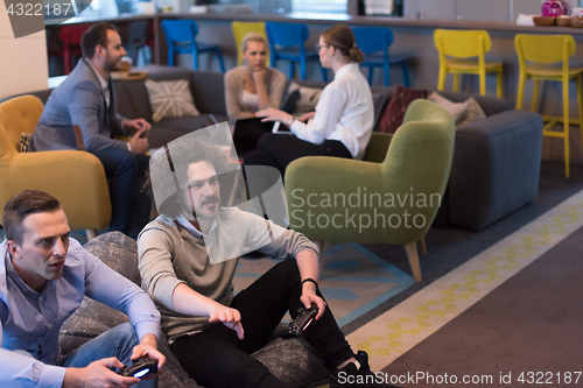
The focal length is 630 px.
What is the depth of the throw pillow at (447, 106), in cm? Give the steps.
Opposite edges: (433, 92), (462, 115)
Actual size ~ 23.1 cm
Size in the image = sqrt((462 - 433)**2 + (115 - 92)**2) = 37 px
Depth = focal length * actual size / size in the image = 630 * 23.1 / 37 = 393.3 cm
